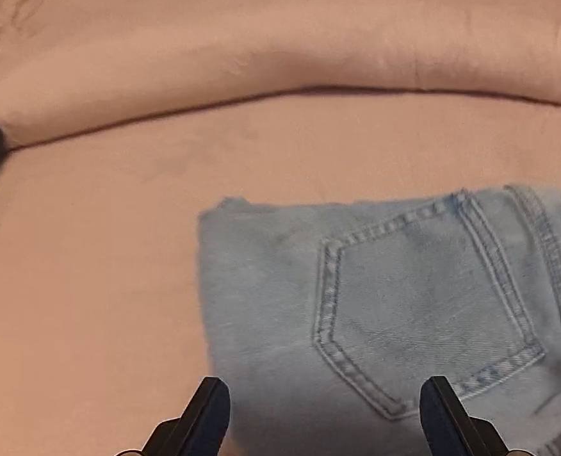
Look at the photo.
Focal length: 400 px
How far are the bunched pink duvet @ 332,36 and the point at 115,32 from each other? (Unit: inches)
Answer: 8.7 inches
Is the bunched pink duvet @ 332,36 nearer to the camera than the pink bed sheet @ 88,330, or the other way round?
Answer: the pink bed sheet
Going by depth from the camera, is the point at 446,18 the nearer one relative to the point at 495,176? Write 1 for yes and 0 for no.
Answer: 0
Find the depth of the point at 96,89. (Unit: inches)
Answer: 13.9 inches
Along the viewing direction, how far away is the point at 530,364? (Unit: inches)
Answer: 5.9 inches
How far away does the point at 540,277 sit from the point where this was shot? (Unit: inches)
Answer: 6.6 inches
